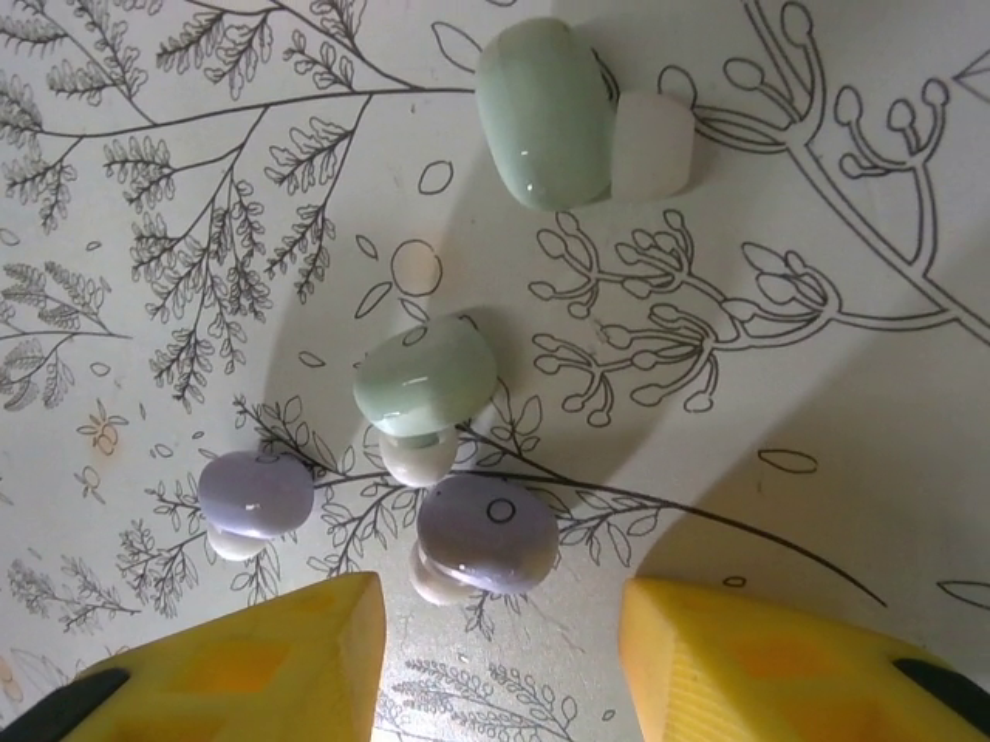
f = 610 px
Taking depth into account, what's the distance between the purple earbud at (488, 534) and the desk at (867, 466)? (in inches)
2.0

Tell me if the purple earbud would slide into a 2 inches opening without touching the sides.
Yes.

